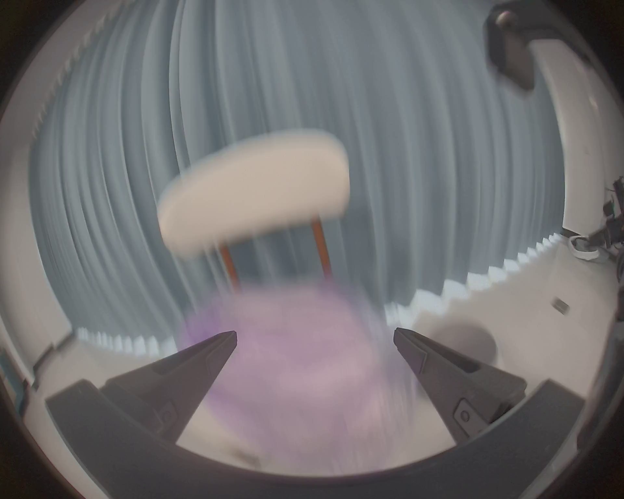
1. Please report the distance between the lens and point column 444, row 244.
648 mm
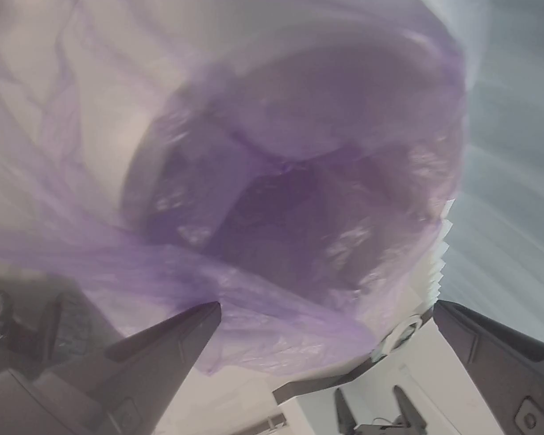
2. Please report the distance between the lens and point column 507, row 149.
275 mm
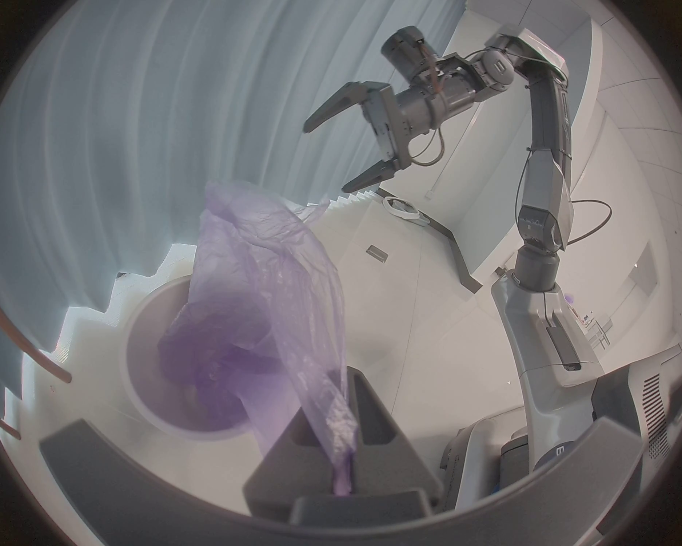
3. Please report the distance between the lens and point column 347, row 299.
681 mm
